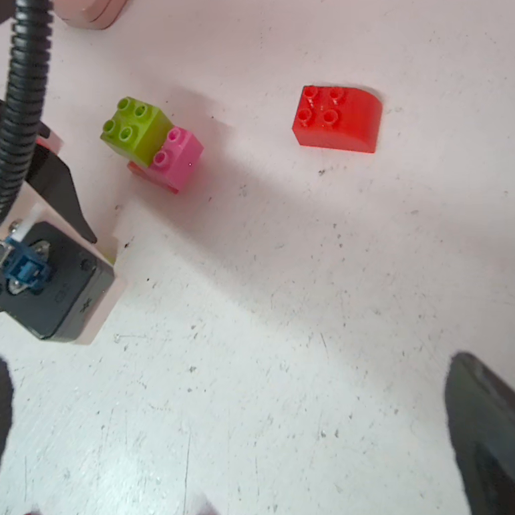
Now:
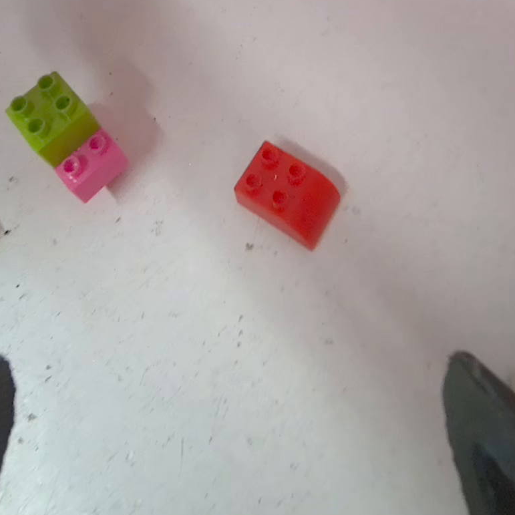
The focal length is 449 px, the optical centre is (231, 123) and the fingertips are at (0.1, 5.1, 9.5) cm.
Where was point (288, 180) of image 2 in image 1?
[332, 102]
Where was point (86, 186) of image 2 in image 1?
[177, 171]
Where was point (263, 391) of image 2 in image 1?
[374, 270]
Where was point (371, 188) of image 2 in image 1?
[404, 88]
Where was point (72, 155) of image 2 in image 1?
[159, 151]
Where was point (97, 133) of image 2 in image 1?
[173, 128]
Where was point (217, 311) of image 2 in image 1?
[314, 229]
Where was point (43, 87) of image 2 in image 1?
[122, 108]
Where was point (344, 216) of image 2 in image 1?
[390, 117]
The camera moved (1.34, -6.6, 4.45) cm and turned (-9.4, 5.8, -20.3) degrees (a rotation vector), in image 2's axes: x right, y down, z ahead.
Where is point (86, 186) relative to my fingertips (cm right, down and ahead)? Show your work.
Same point in image 1: (177, 171)
Lens distortion: small
Corrected for the turn = (177, 171) rotated by (9.4, -5.8, 20.3) degrees = (130, 69)
Shift in y = 69 - 186 = -117 px
Pixels from centre = 69 - 123 = -54 px
Depth = (focal length · move down - pixels from centre · move ahead) / shift = (449 · (-6.6) - (-54) · 4.45) / (-117) = (-2963.4 - (-240.3)) / (-117) = -2723.1 / (-117) = 23.3 cm
Right of the camera ≈ -7.5 cm
Down from the camera ≈ 3.0 cm
Offset = (right, down, depth) - fingertips = (-7.5, 3.0, 23.3) - (0.1, 5.1, 9.5) = (-7.6, -2.1, 13.8) cm
Would closing now pinch that exact spot? no
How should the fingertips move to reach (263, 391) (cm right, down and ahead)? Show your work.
Same point in image 1: (374, 270)
Lens distortion: small
Corrected for the turn = (374, 270) rotated by (9.4, -5.8, 20.3) degrees = (278, 221)
Shift in y = 221 - 391 = -170 px
Pixels from centre = 221 - 123 = 98 px
Depth = (focal length · move down - pixels from centre · move ahead) / shift = (449 · (-6.6) - 98 · 4.45) / (-170) = (-2963.4 - 436.1) / (-170) = -3399.5 / (-170) = 20.0 cm
Right of the camera ≈ 1.4 cm
Down from the camera ≈ 11.2 cm
Offset = (right, down, depth) - fingertips = (1.4, 11.2, 20.0) - (0.1, 5.1, 9.5) = (1.3, 6.1, 10.5) cm
Would closing now pinch that exact spot? no
